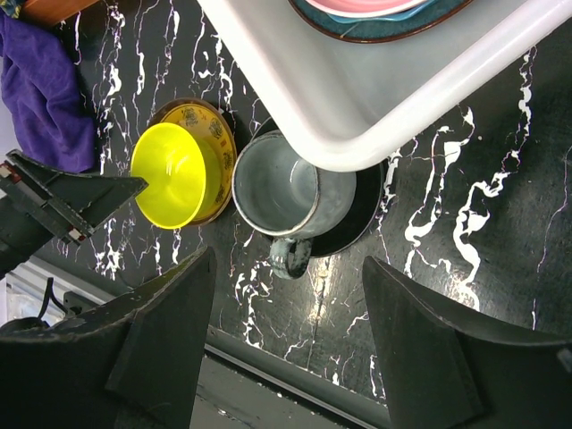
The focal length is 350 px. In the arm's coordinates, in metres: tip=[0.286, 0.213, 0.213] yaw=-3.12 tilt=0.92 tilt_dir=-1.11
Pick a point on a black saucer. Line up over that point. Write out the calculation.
Black saucer: at (346, 232)
Going straight down, the gripper lands at: (393, 225)
Error right in the picture ≈ -0.039 m
Error up in the picture ≈ -0.007 m
Picture right, in the arm's axes = (cos(yaw), sin(yaw)) = (cos(-3.12), sin(-3.12)) = (-1.000, -0.022)
Picture up, in the arm's axes = (-sin(yaw), cos(yaw)) = (0.022, -1.000)
Move = error right × picture right + error up × picture up = -0.039 × (-1.000, -0.022) + (-0.007) × (0.022, -1.000) = (0.039, 0.008) m
Goal = tip + move = (0.286, 0.213) + (0.039, 0.008) = (0.325, 0.221) m
Length of the move = √(0.039² + 0.008²) = 0.040 m
Lined up already (within 0.02 m)? 0.040 ≥ 0.02, so no
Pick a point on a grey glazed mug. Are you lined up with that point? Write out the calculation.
Grey glazed mug: at (292, 200)
Going straight down, the gripper lands at: (393, 225)
Error right in the picture ≈ -0.098 m
Error up in the picture ≈ 0.023 m
Picture right, in the arm's axes = (cos(yaw), sin(yaw)) = (cos(-3.12), sin(-3.12)) = (-1.000, -0.022)
Picture up, in the arm's axes = (-sin(yaw), cos(yaw)) = (0.022, -1.000)
Move = error right × picture right + error up × picture up = -0.098 × (-1.000, -0.022) + 0.023 × (0.022, -1.000) = (0.099, -0.021) m
Goal = tip + move = (0.286, 0.213) + (0.099, -0.021) = (0.385, 0.192) m
Length of the move = √(0.099² + (-0.021)²) = 0.101 m
Lined up (within 0.02 m)? 0.101 ≥ 0.02, so no
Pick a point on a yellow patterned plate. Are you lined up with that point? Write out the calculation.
Yellow patterned plate: at (195, 115)
Going straight down, the gripper lands at: (393, 225)
Error right in the picture ≈ -0.224 m
Error up in the picture ≈ 0.123 m
Picture right, in the arm's axes = (cos(yaw), sin(yaw)) = (cos(-3.12), sin(-3.12)) = (-1.000, -0.022)
Picture up, in the arm's axes = (-sin(yaw), cos(yaw)) = (0.022, -1.000)
Move = error right × picture right + error up × picture up = -0.224 × (-1.000, -0.022) + 0.123 × (0.022, -1.000) = (0.227, -0.118) m
Goal = tip + move = (0.286, 0.213) + (0.227, -0.118) = (0.513, 0.095) m
Length of the move = √(0.227² + (-0.118)²) = 0.256 m
Lined up (within 0.02 m)? 0.256 ≥ 0.02, so no
